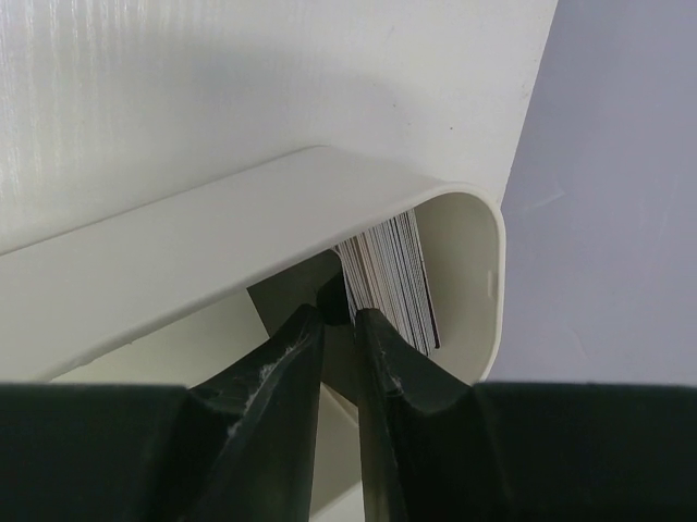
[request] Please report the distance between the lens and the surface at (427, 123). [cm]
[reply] 23.6 centimeters.
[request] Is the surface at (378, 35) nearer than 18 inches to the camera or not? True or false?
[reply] True.
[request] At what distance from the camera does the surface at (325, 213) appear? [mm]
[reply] 128 millimeters.
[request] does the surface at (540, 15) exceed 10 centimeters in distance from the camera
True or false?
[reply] True.
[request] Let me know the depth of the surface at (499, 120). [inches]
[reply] 10.6 inches.
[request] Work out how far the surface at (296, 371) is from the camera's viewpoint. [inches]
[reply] 3.3 inches.
